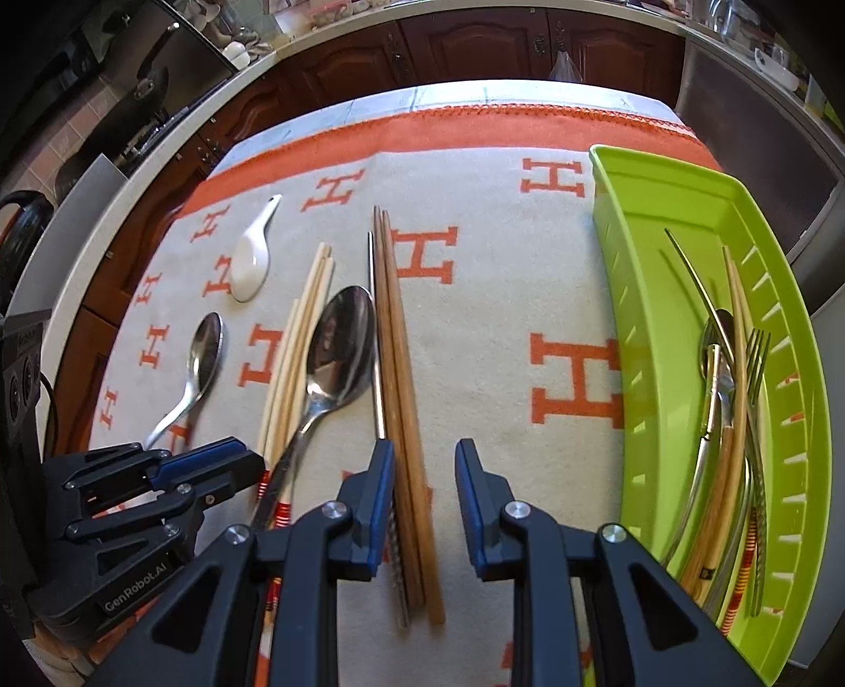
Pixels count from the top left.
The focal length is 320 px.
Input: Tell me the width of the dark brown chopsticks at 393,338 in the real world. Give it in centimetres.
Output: 1.5
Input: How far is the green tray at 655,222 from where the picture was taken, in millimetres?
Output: 155
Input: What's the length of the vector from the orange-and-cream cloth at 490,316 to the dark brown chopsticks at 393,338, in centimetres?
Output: 5.1
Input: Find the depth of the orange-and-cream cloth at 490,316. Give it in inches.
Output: 6.3
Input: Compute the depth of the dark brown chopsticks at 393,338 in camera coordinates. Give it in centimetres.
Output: 16.4
